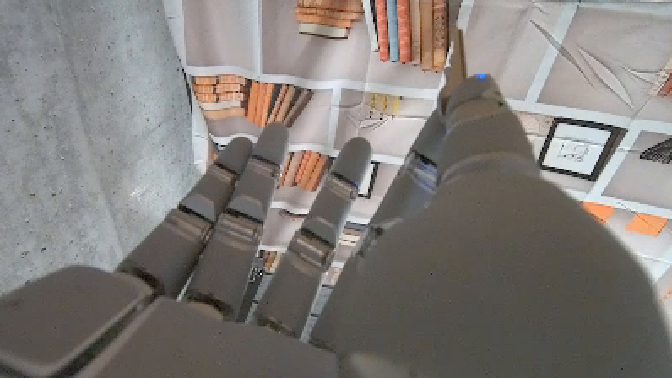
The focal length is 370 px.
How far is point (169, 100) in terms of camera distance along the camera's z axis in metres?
0.968

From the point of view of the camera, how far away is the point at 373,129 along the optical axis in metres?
0.810

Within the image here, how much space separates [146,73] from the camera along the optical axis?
85.3 centimetres

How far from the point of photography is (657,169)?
0.743 metres

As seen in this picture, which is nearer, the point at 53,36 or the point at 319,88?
the point at 53,36

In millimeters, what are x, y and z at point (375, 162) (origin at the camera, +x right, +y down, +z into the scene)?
(82, -49, 846)

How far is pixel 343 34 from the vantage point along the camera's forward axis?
72.8 cm

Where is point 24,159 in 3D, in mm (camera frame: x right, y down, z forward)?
(-495, -44, 554)

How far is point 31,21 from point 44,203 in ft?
0.866

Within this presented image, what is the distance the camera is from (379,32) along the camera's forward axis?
72.2 centimetres

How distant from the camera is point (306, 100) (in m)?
0.810

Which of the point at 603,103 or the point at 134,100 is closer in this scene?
the point at 603,103

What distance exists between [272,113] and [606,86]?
60.5cm

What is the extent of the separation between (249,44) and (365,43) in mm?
232

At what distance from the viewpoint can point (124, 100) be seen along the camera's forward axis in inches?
31.02

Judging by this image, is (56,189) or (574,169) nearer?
(56,189)

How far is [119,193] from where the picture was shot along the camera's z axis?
796mm

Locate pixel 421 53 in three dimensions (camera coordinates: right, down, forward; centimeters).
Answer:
(14.7, -22.0, 72.5)

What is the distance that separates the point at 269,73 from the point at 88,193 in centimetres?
43.0

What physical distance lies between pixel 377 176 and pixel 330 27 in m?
0.298

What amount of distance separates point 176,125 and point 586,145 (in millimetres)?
932

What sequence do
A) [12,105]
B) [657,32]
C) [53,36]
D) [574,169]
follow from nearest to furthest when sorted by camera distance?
[12,105] < [53,36] < [657,32] < [574,169]

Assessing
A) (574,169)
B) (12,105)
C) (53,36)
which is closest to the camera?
(12,105)
